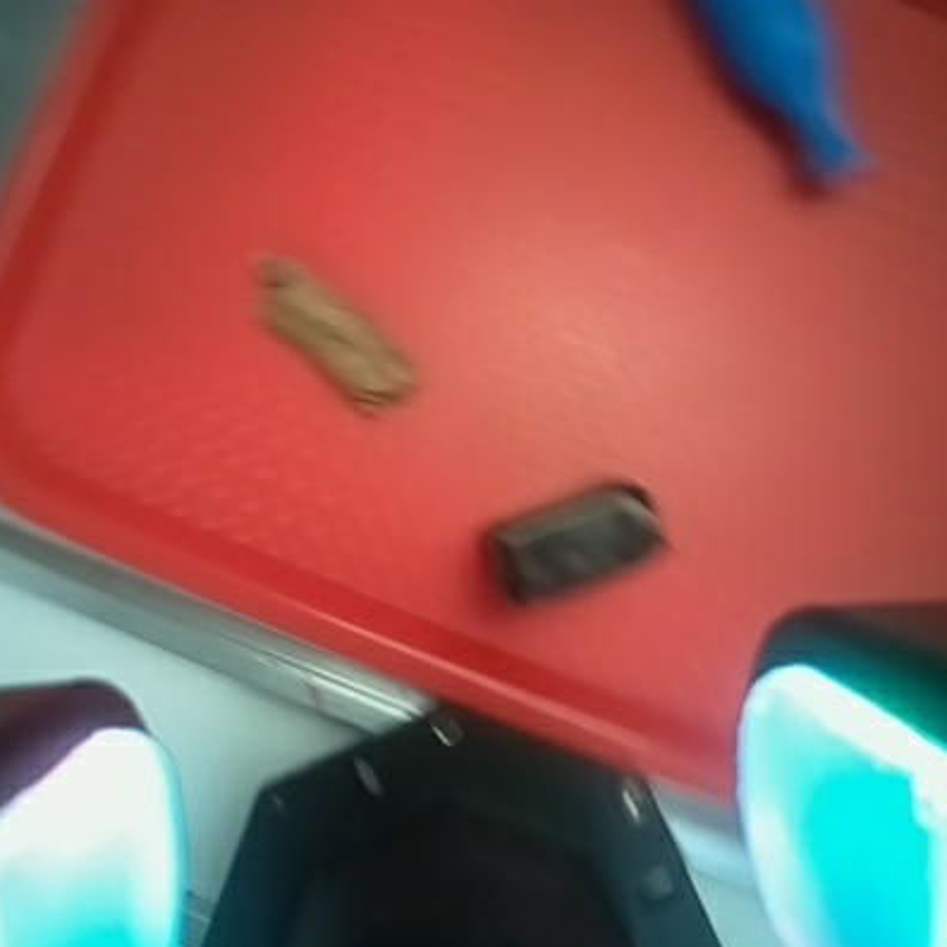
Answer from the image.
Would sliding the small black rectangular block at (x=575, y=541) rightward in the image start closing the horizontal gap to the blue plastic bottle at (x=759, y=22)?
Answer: yes
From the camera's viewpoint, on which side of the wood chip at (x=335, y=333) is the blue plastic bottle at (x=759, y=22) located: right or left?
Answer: right
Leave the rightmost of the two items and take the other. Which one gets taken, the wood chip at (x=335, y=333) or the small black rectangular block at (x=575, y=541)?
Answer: the wood chip
